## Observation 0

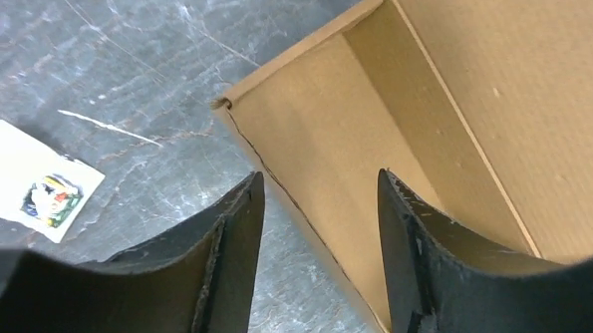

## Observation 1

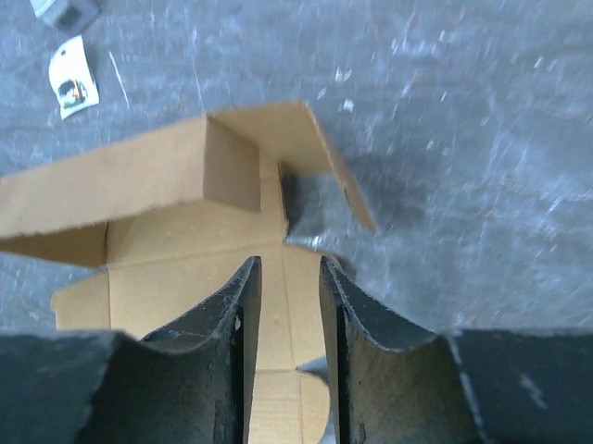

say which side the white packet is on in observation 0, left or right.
left
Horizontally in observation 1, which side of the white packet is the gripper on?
right
